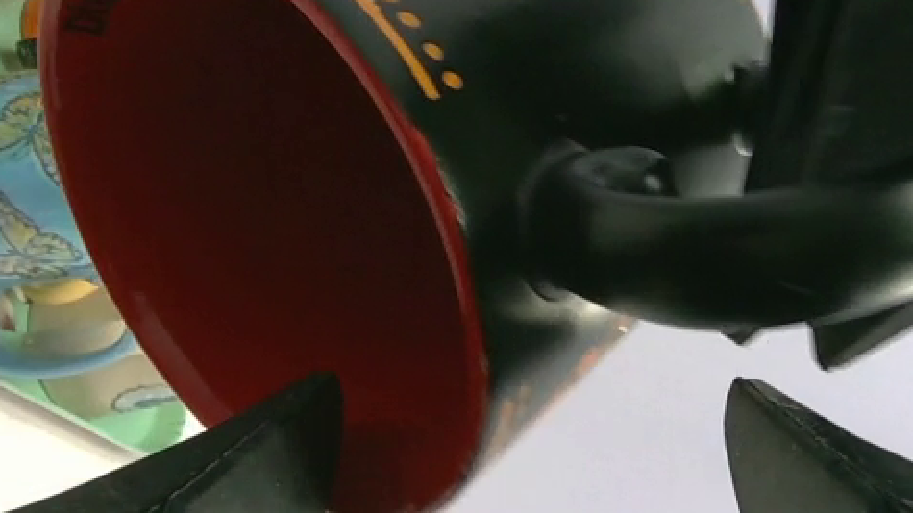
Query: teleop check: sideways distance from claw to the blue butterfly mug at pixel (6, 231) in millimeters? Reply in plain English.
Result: Probably 208 millimeters to the left.
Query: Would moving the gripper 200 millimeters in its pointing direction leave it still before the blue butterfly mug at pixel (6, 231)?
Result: No.
